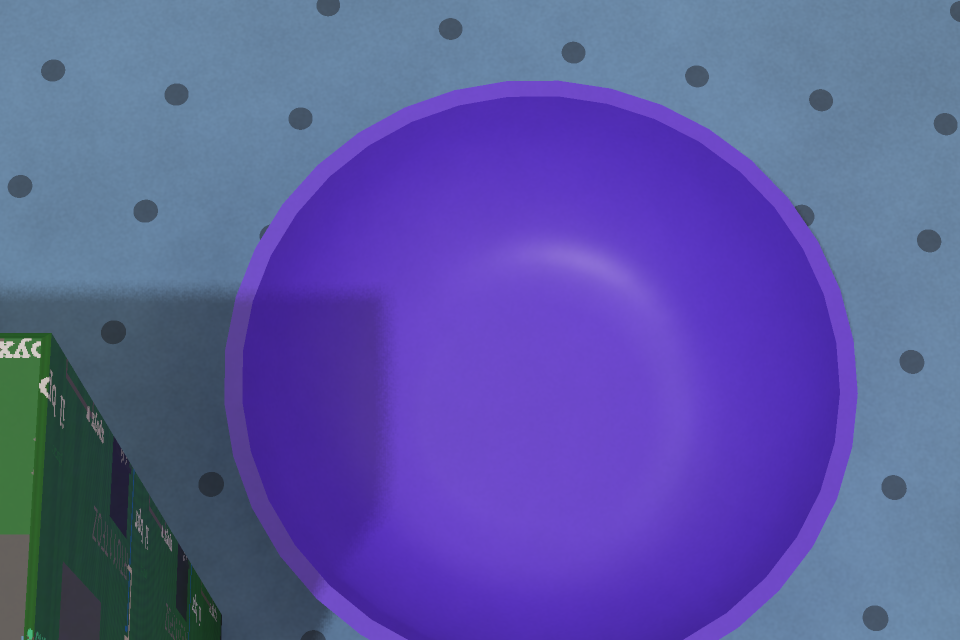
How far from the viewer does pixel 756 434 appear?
364mm

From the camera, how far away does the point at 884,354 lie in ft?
1.251

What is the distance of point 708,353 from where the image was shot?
373 millimetres

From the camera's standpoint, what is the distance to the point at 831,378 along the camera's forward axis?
1.149ft

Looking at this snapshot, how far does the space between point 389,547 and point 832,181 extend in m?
0.111

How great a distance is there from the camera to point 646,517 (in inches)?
14.45

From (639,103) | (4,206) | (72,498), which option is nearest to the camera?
(72,498)

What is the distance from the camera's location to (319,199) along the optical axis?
35.8 centimetres

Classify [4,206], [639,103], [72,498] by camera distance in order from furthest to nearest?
[4,206] → [639,103] → [72,498]

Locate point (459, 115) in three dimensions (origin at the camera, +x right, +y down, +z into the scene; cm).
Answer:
(-0.4, -3.6, 36.3)

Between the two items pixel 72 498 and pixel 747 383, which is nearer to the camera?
pixel 72 498

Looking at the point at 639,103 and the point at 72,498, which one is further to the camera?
the point at 639,103

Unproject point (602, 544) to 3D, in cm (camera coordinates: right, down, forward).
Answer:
(2.2, 4.0, 36.5)

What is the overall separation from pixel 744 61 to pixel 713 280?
0.167 feet

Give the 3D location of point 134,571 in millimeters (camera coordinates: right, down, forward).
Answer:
(-43, 31, 256)

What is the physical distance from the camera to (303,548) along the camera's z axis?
34.0 cm

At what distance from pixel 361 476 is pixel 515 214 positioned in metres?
0.056

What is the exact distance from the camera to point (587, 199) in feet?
1.236

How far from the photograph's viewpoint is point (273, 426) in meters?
0.353

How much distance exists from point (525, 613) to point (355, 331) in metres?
0.060

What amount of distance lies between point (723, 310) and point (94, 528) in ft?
0.563
